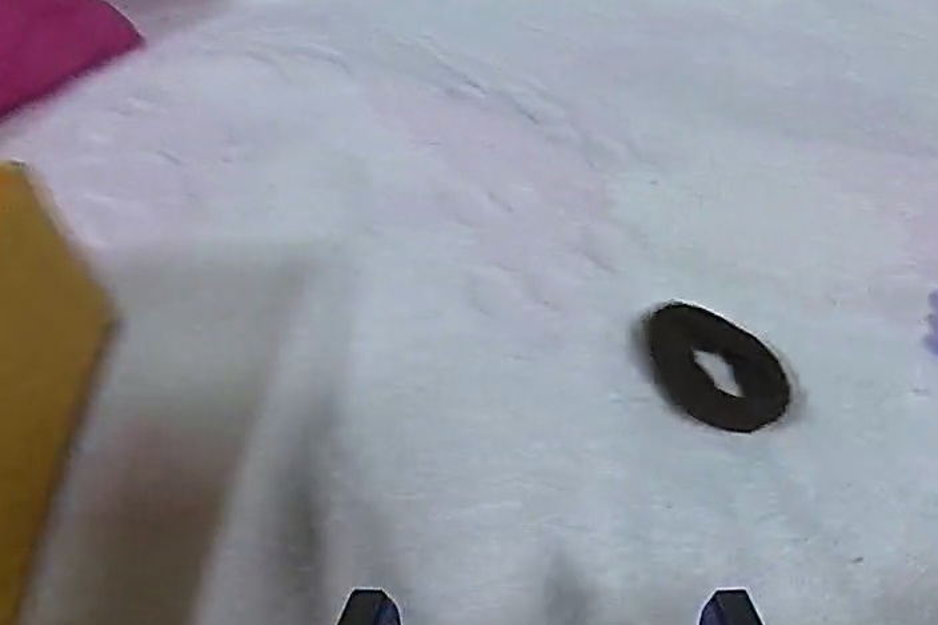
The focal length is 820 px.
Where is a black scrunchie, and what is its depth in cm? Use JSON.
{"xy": [680, 333], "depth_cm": 23.4}
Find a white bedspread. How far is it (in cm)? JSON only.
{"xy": [473, 87], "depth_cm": 31.7}
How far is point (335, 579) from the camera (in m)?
0.18
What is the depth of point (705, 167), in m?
0.28
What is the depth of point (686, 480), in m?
0.21
